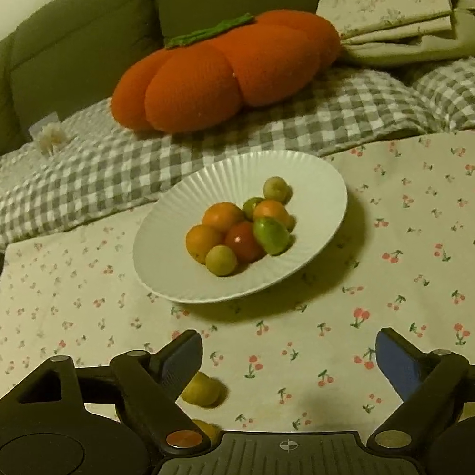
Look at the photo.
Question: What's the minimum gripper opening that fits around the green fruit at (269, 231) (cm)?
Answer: From the image, the width of the green fruit at (269, 231) is estimated at 2.5 cm.

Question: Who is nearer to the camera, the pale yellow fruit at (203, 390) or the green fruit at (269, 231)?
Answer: Between the pale yellow fruit at (203, 390) and the green fruit at (269, 231), the one closer to the camera is the pale yellow fruit.

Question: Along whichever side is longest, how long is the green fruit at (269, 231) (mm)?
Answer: In real life, the green fruit at (269, 231) is about 35 mm long.

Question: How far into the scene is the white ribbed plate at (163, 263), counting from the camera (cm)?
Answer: Along the camera's viewing axis, the white ribbed plate at (163, 263) is 31.9 cm out.

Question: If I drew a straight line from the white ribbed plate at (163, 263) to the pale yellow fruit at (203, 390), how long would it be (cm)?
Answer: Between the white ribbed plate at (163, 263) and the pale yellow fruit at (203, 390), the distance is 13.7 cm.

